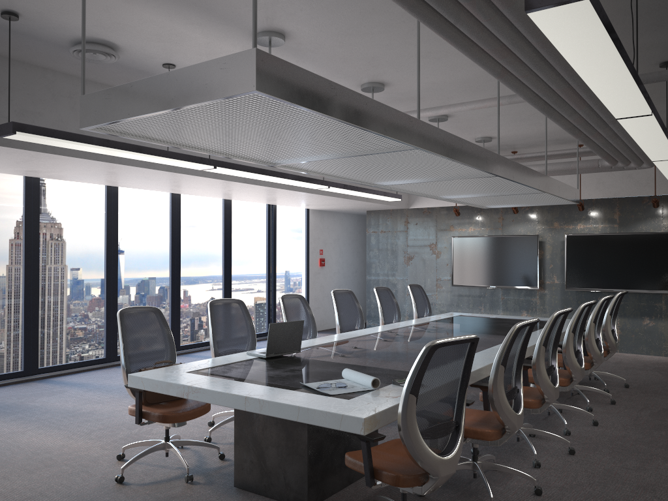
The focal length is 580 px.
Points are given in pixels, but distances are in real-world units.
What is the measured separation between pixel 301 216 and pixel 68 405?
6575mm

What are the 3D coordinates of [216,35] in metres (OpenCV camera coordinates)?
(-0.95, -1.74, 4.69)

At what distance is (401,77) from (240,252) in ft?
18.1

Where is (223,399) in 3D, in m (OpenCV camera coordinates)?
(-0.66, 0.89, 3.44)

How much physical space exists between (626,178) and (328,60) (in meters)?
6.35

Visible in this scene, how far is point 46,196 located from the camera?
751 centimetres

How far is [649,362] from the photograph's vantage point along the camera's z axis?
28.2 feet

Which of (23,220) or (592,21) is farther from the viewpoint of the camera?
(23,220)

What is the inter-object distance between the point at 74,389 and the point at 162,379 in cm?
368

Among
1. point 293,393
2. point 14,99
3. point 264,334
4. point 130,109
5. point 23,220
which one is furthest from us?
point 264,334

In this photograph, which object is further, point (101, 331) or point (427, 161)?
point (101, 331)

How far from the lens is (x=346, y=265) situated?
13.1m

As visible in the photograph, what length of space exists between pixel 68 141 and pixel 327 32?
2.23 meters

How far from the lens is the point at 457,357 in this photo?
3037mm

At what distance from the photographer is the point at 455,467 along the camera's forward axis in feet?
9.73

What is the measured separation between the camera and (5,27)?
4524mm

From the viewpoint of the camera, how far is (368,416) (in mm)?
2912

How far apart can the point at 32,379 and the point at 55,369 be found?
1.16 ft

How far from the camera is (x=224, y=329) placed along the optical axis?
206 inches

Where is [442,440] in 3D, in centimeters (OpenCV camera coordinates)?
(57, 100, 305)

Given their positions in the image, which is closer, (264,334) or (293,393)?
(293,393)

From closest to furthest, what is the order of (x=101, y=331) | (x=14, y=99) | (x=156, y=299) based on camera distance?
(x=14, y=99) < (x=101, y=331) < (x=156, y=299)

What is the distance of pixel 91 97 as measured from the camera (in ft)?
10.8
